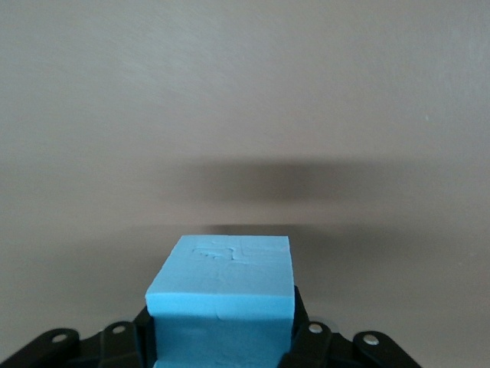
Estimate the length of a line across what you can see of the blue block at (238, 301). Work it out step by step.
Physical span: about 6.0 cm
Endpoints: (146, 301), (293, 301)
Span in pixels = 293 - 146 = 147 px
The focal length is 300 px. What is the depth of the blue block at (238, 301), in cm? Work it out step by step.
Depth = focal length * physical span / span in pixels = 300 * 6.0 / 147 = 12.2 cm
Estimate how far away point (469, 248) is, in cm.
23.2
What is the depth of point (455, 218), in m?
0.23
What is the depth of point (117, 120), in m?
0.20
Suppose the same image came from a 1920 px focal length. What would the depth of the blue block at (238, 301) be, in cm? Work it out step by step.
Depth = focal length * physical span / span in pixels = 1920 * 6.0 / 147 = 78.4 cm
